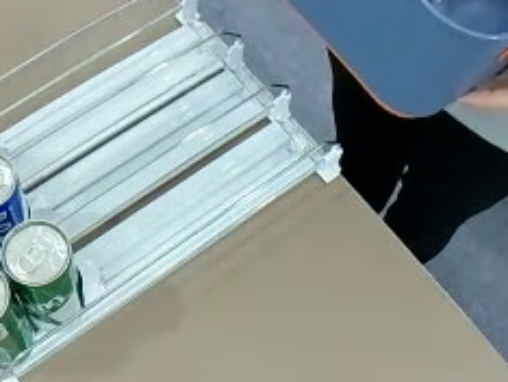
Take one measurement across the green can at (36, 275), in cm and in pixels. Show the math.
Real span ≈ 4.6 cm
Edge pixels: (14, 286), (72, 260)
Span in the image = √((72 - 14)² + (286 - 260)²) = 64 px
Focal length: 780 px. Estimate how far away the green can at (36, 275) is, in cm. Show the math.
Depth = focal length · real span / span in the image = 780 · 4.6 / 64 = 56.1 cm
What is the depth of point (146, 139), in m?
0.753
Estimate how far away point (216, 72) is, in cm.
79.0
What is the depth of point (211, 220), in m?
0.724
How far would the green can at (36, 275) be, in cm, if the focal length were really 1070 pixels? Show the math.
Depth = focal length · real span / span in the image = 1070 · 4.6 / 64 = 76.9 cm
